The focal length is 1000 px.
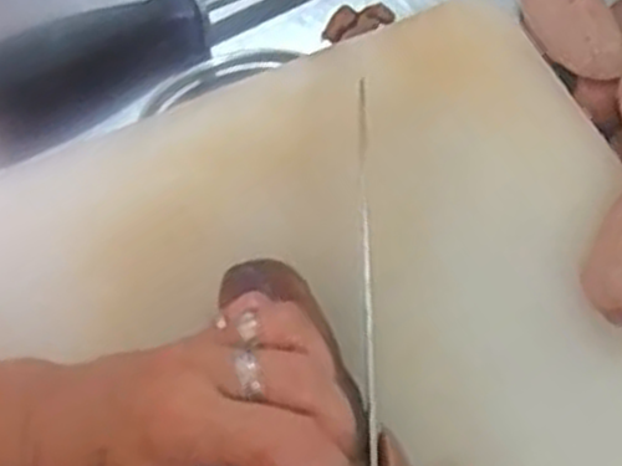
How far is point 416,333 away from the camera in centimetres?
41.3

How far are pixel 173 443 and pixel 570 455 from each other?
0.520 ft

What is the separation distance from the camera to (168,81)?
0.495 meters

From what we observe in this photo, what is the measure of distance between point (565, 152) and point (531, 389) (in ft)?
0.382

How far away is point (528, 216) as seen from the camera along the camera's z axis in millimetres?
439

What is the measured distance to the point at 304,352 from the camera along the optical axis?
13.26 inches

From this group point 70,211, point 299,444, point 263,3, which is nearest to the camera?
point 299,444

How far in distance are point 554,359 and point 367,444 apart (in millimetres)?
95

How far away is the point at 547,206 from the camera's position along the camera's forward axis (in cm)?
44.2

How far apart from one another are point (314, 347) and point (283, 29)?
0.230 metres

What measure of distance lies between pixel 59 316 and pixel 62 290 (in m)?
0.012

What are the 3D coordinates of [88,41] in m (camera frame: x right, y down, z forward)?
(-0.109, -0.094, 0.481)

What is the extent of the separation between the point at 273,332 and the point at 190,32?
20.4 cm

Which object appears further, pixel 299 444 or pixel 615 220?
pixel 615 220

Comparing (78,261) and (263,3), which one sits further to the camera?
(263,3)

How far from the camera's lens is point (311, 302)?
0.406m

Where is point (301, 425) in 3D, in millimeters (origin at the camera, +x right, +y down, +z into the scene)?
(-3, 61, 324)

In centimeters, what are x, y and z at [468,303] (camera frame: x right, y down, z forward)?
(6.5, 2.9, 42.0)

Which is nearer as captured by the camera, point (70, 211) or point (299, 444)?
point (299, 444)

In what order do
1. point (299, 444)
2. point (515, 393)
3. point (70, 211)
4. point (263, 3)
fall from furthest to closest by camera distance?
point (263, 3) → point (70, 211) → point (515, 393) → point (299, 444)

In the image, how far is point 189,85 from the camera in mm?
497

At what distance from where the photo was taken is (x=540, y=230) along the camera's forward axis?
1.429ft

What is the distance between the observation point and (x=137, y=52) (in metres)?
0.487
